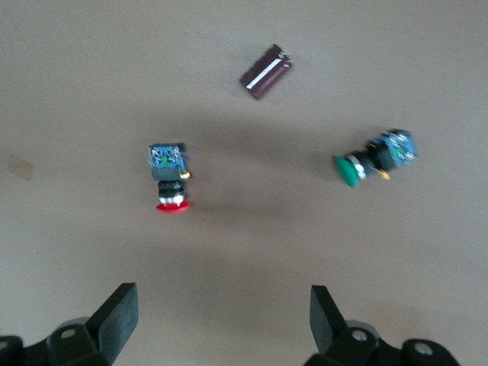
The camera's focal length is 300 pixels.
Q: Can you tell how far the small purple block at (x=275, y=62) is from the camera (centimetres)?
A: That's 29.6 cm.
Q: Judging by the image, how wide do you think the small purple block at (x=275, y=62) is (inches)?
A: About 1.1 in, judging by the image.
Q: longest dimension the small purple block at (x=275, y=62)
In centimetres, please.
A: About 5.2 cm.
